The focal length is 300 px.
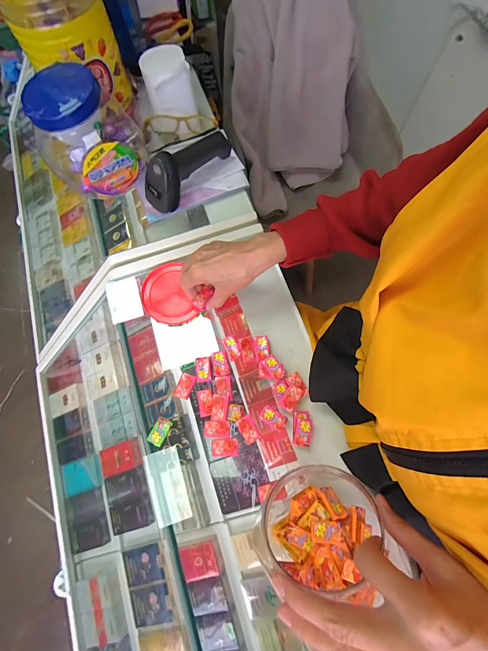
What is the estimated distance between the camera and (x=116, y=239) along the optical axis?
0.736 meters

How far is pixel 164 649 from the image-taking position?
529 millimetres

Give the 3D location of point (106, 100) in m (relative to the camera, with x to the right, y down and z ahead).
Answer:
(-0.226, -0.370, 0.486)

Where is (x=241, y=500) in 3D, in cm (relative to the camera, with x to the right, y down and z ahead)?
(-0.4, 31.3, 53.2)

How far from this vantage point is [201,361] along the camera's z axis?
1.407ft

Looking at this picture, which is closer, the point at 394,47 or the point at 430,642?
the point at 430,642

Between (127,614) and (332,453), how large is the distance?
0.517 meters

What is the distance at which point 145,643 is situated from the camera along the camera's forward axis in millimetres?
531

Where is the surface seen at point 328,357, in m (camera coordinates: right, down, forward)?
(0.111, 0.042, 0.393)

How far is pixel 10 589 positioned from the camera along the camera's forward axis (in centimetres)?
101.4

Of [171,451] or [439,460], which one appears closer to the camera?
[439,460]

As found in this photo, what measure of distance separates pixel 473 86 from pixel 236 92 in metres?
0.836

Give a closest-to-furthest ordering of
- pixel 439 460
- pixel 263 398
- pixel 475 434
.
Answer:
pixel 475 434
pixel 439 460
pixel 263 398

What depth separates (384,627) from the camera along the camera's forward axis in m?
0.189

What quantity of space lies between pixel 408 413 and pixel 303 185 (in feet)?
3.406

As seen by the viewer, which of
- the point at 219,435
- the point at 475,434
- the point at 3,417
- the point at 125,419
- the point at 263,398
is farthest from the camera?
the point at 3,417

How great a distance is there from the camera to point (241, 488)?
1.755 ft

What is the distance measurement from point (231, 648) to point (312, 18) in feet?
4.663

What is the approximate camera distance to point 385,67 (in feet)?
4.348

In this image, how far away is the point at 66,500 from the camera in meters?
0.637

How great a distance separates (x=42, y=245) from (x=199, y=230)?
0.565 metres

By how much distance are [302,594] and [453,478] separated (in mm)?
136

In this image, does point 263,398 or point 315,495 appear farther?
point 263,398
